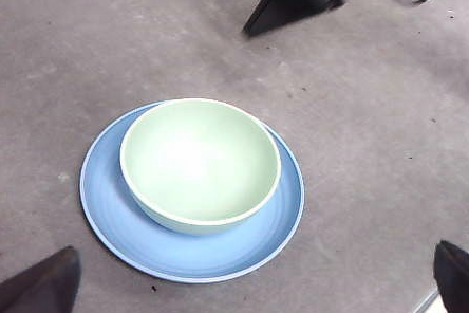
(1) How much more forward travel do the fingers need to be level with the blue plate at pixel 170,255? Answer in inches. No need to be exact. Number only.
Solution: 9
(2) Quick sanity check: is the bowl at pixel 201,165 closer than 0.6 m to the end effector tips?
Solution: yes
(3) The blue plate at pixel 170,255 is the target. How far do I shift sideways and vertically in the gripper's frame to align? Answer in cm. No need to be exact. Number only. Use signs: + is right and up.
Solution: (-8, -16)
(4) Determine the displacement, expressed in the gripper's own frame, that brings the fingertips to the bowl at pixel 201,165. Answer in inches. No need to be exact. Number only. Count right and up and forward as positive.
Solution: (-2, -5, 13)
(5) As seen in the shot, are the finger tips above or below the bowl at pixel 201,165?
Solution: below
